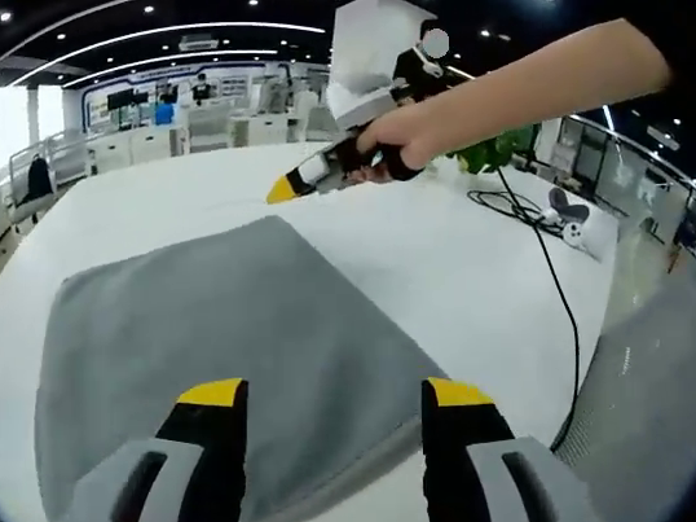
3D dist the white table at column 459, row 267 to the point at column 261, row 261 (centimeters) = 27
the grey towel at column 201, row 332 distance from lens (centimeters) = 22
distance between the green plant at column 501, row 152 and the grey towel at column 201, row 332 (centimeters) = 79
